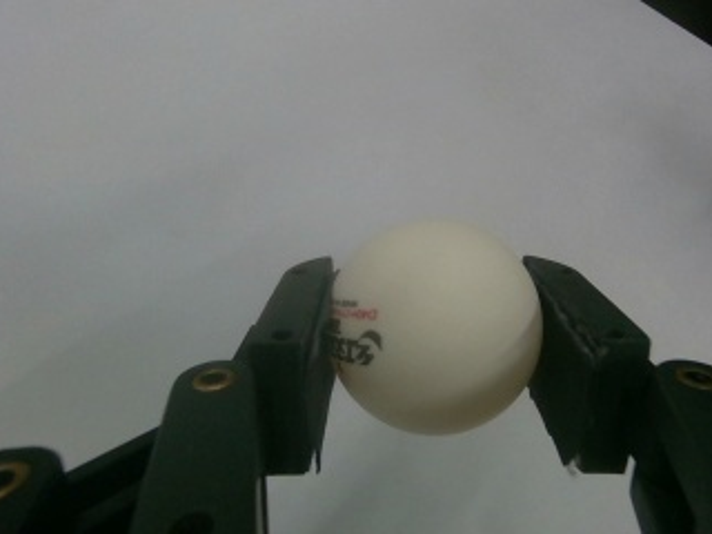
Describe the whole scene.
Two dark gripper fingers with brass-coloured fittings hold a white ball between them. The ball has some black and red printing on its left side. Behind it is a plain, pale surface, with a dark area in the top right corner.

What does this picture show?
It shows a dark two-fingered gripper holding a white ball with printed markings in front of a plain, pale surface.

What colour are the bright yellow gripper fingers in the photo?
The gripper fingers aren't yellow; they are black or very dark.

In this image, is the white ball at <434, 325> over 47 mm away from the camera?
Yes.

